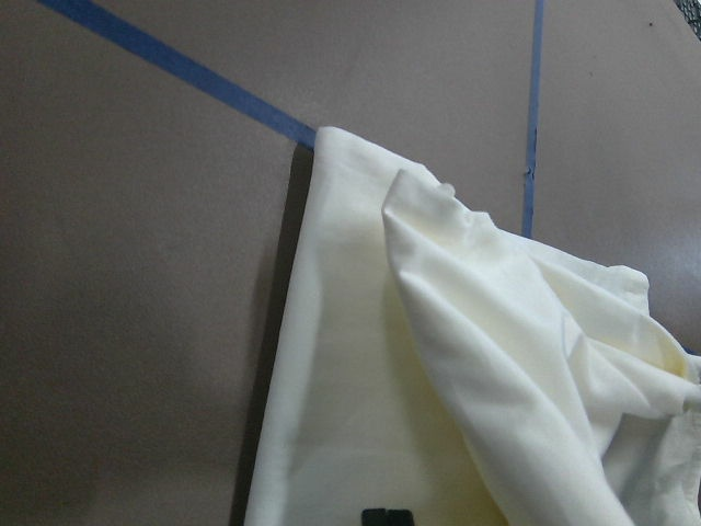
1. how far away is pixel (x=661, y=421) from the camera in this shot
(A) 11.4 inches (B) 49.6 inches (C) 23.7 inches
A
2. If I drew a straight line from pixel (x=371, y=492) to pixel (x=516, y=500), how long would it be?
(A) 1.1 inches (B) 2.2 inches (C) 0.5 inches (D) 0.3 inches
B
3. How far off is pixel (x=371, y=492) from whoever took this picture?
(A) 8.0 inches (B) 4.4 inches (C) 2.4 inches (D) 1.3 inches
A
